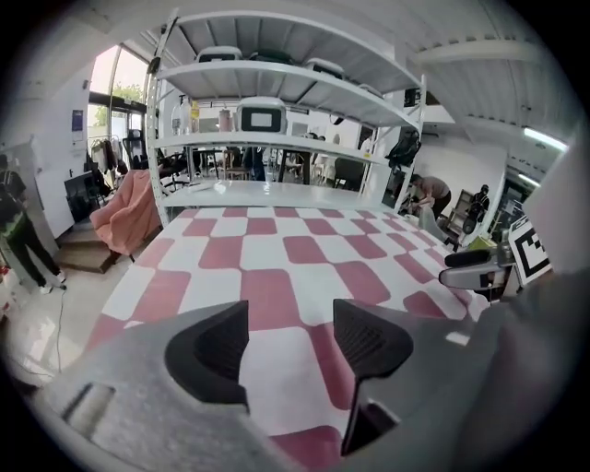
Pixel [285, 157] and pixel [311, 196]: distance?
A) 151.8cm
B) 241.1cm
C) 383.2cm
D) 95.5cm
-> D
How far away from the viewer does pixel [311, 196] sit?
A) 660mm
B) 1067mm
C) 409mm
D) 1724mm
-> B
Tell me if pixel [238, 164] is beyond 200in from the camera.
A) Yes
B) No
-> B
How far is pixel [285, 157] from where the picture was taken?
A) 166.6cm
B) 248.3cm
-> A
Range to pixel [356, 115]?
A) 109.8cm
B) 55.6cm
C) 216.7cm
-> A
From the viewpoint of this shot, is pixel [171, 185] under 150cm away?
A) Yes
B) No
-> B
